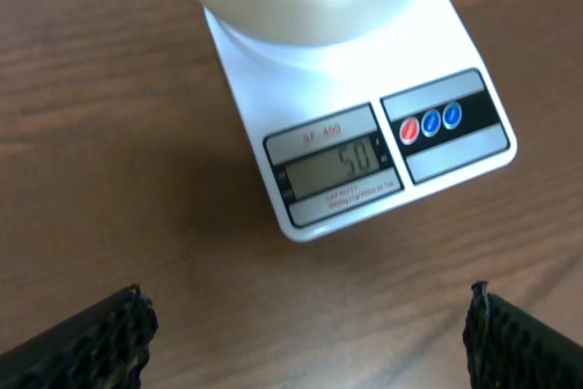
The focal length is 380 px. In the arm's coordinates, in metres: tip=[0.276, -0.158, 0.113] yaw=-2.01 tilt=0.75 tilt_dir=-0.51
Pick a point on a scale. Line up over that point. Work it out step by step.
Scale: at (373, 112)
Where the gripper would land: (297, 304)
Gap right in the image ≈ 0.042 m
Gap up in the image ≈ 0.108 m
Image right, in the arm's axes = (cos(yaw), sin(yaw)) = (cos(-2.01), sin(-2.01)) = (-0.425, -0.905)
Image up, in the arm's axes = (-sin(yaw), cos(yaw)) = (0.905, -0.425)
Move = gap right · image right + gap up · image up = 0.042 · (-0.425, -0.905) + 0.108 · (0.905, -0.425) = (0.080, -0.084) m
Target = tip + move = (0.276, -0.158) + (0.080, -0.084) = (0.356, -0.242) m
Length of the move = √(0.080² + (-0.084)²) = 0.116 m
Already lined up (within 0.02 m)? 0.116 ≥ 0.02, so no
